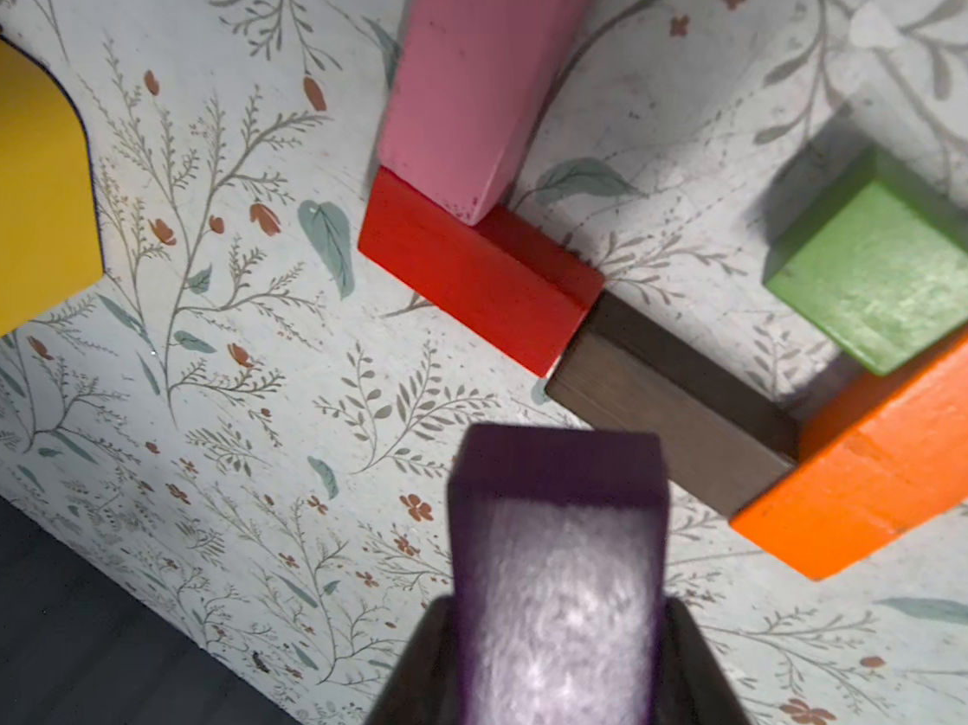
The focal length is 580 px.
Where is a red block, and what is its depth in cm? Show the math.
Location: (478, 273)
Edges: (371, 190), (577, 331)
Apparent span = √((577 − 371)² + (331 − 190)²) = 250 px
True span ≈ 6.0 cm
Distance = focal length × true span / apparent span = 580 × 6.0 / 250 = 13.9 cm
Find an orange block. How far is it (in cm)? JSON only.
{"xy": [947, 433], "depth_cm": 12.3}
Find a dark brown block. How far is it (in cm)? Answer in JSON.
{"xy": [670, 403], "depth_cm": 14.6}
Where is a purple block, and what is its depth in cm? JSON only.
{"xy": [559, 621], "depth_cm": 7.7}
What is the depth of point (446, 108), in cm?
12.4
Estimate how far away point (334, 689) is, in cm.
45.3
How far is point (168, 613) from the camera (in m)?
0.517
